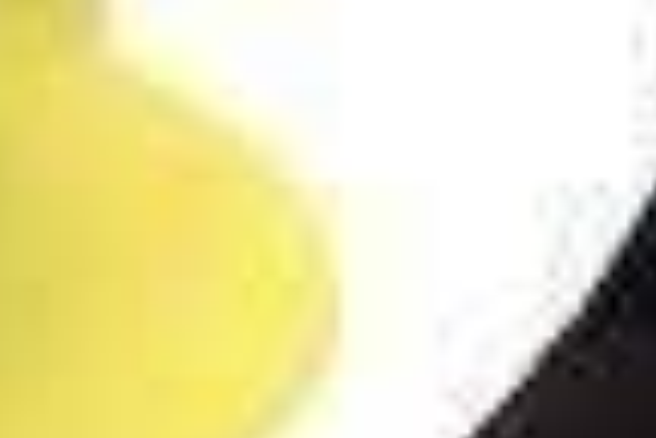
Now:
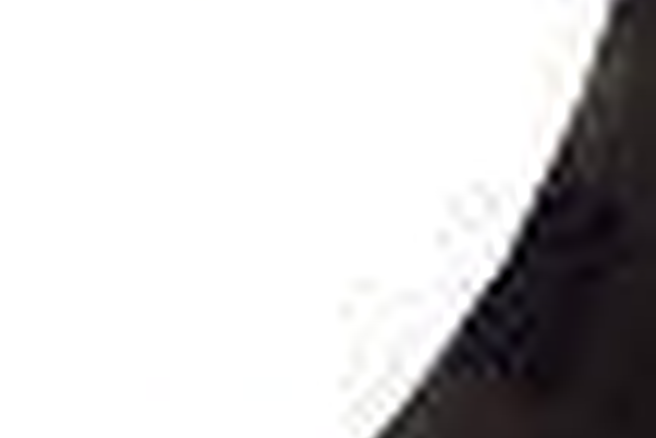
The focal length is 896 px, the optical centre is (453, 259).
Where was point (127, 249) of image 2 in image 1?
[281, 7]
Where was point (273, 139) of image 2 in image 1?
out of view
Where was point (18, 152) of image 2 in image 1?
out of view
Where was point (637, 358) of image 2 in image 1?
out of view
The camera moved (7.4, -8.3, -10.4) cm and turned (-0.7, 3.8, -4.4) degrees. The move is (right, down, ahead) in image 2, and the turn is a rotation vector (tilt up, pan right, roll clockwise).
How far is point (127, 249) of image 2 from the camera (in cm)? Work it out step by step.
In image 1: (281, 7)
Lens distortion: too large to triangulate
Depth by eye ≈ 37.2 cm
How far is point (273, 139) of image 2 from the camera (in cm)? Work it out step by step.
In image 1: out of view, so can't triangulate
Depth by eye ≈ 40.2 cm
